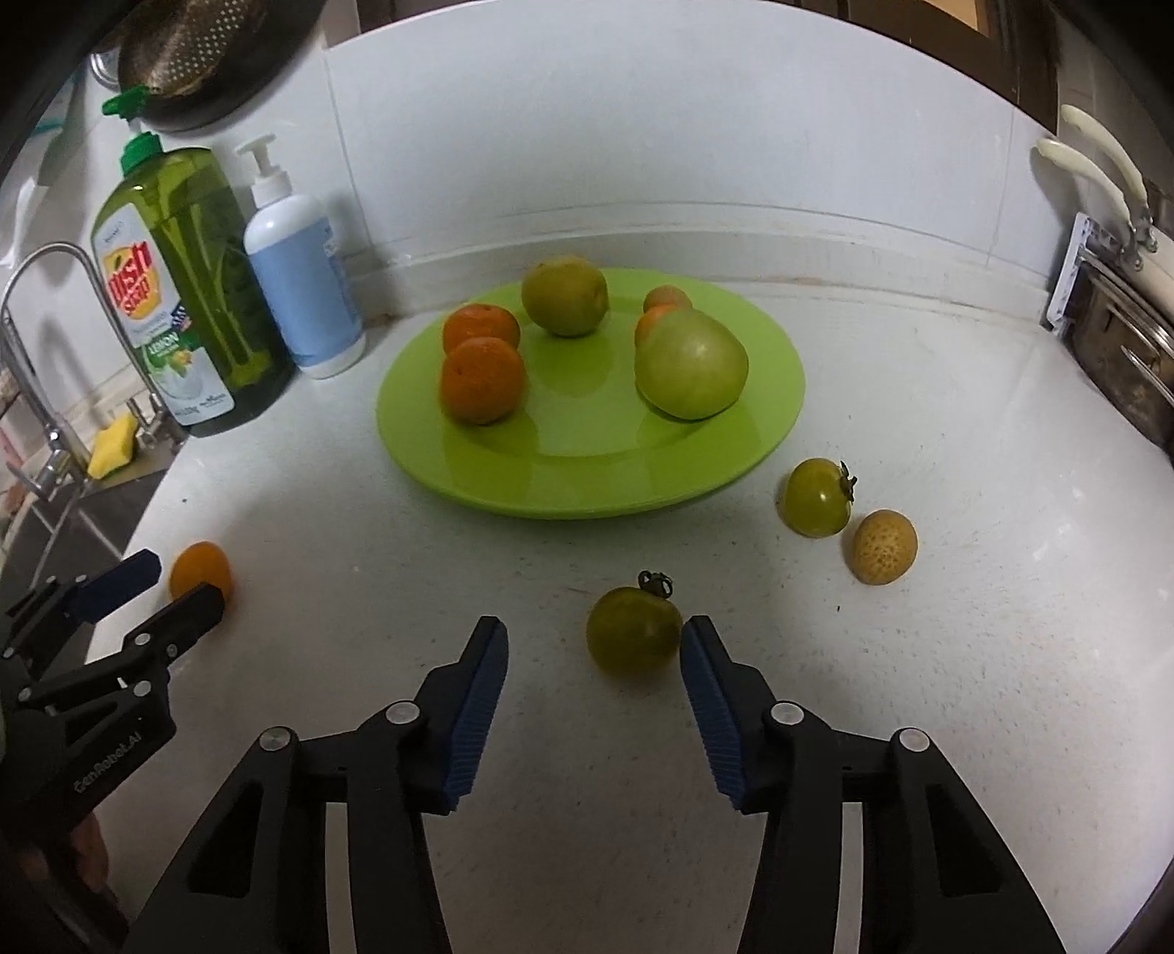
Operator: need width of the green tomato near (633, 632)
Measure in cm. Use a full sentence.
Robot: The green tomato near (633, 632) is approximately 2.8 centimeters in width.
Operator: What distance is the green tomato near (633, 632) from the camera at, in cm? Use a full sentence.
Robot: The green tomato near (633, 632) has a depth from the camera of 12.3 centimeters.
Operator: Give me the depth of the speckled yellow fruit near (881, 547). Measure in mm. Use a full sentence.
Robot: Along the camera's viewing axis, the speckled yellow fruit near (881, 547) is 135 millimeters out.
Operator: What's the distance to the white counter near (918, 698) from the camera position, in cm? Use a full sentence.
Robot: Seen from the camera, the white counter near (918, 698) lies at a depth of 11.7 centimeters.
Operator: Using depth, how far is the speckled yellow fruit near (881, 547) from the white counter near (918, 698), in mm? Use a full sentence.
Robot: As the crow flies, the speckled yellow fruit near (881, 547) to the white counter near (918, 698) is 57 millimeters.
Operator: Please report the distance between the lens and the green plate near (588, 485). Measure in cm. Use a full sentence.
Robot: From where the picture was taken, the green plate near (588, 485) is about 17.2 centimeters away.
